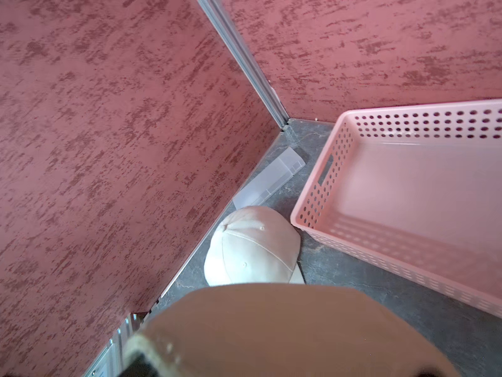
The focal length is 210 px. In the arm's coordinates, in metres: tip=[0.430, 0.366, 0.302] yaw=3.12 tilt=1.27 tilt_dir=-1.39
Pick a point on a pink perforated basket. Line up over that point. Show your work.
Pink perforated basket: at (431, 202)
Spot straight below the gripper: (390, 364)
Error right in the picture ~ 0.127 m
Error up in the picture ~ 0.185 m
Picture right, in the arm's axes = (cos(yaw), sin(yaw)) = (cos(3.12), sin(3.12)) = (-1.000, 0.022)
Picture up, in the arm's axes = (-sin(yaw), cos(yaw)) = (-0.022, -1.000)
Move = error right * picture right + error up * picture up = 0.127 * (-1.000, 0.022) + 0.185 * (-0.022, -1.000) = (-0.131, -0.182) m
Target = tip + move = (0.430, 0.366) + (-0.131, -0.182) = (0.299, 0.184) m
Length of the move = sqrt((-0.131)**2 + (-0.182)**2) = 0.224 m
Lined up before moving (within 0.02 m)? 0.224 >= 0.02, so no
